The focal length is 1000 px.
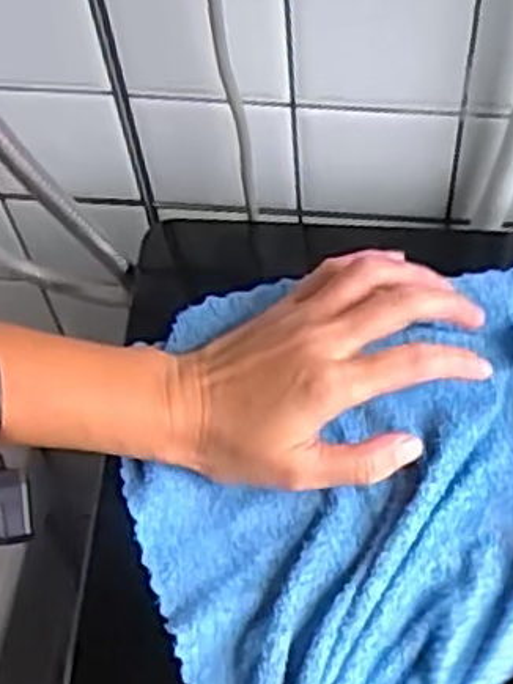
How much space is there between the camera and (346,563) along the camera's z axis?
0.470 metres

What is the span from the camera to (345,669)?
17.24 inches

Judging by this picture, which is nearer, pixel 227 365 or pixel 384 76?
pixel 227 365

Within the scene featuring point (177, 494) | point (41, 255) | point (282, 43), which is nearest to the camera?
point (177, 494)

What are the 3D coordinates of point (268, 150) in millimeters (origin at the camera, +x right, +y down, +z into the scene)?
(8, -118, 622)

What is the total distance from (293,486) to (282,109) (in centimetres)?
23.9

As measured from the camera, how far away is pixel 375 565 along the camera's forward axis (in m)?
0.459

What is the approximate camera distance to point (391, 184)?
0.626 m

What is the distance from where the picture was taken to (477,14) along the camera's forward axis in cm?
51.5

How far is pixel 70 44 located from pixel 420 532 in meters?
0.332

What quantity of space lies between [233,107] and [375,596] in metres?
0.298

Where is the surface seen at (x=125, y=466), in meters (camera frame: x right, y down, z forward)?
(-0.064, 0.061, 0.498)

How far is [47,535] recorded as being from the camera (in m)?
1.084

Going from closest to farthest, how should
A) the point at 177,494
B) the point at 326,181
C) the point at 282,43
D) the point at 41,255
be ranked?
the point at 177,494 → the point at 282,43 → the point at 326,181 → the point at 41,255

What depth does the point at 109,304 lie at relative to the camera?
2.182ft

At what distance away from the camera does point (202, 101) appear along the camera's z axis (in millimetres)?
595

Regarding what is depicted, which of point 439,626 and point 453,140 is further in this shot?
point 453,140

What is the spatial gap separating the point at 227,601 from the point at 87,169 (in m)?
0.316

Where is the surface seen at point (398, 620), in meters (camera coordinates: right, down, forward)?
(0.066, 0.128, 0.457)

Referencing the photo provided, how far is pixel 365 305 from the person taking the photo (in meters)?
0.464

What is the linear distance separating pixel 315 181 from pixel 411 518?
0.827 ft

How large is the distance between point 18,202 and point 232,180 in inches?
6.11
